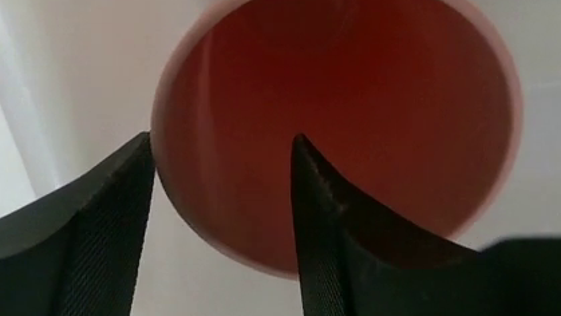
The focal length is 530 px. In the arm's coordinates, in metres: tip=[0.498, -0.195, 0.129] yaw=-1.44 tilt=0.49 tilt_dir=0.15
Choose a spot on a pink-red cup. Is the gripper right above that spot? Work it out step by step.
Pink-red cup: at (338, 46)
Going straight down, the gripper lands at: (230, 50)
Error right in the image ~ 0.047 m
Error up in the image ~ -0.002 m
Image right, in the arm's axes = (cos(yaw), sin(yaw)) = (cos(-1.44), sin(-1.44)) = (0.130, -0.991)
Image up, in the arm's axes = (-sin(yaw), cos(yaw)) = (0.991, 0.130)
Move = error right * image right + error up * image up = 0.047 * (0.130, -0.991) + (-0.002) * (0.991, 0.130) = (0.004, -0.047) m
Target = tip + move = (0.498, -0.195) + (0.004, -0.047) = (0.502, -0.242) m
Length of the move = sqrt(0.004**2 + (-0.047)**2) = 0.047 m
Lined up (within 0.02 m)? 0.047 >= 0.02, so no
